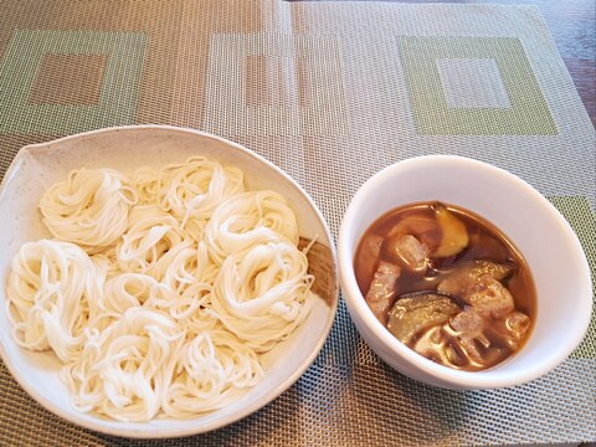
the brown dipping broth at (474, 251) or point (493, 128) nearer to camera The brown dipping broth at (474, 251) is nearer the lens.
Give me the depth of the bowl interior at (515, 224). 0.428 meters or so.
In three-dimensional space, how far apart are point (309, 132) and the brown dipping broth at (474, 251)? Straight line: 0.165 meters.
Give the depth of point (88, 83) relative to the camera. Somewhere near 0.563 meters.
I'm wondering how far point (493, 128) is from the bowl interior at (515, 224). Estimated: 0.147 meters.
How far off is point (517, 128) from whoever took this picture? It's about 0.559 meters away.
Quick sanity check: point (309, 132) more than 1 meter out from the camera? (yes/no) no
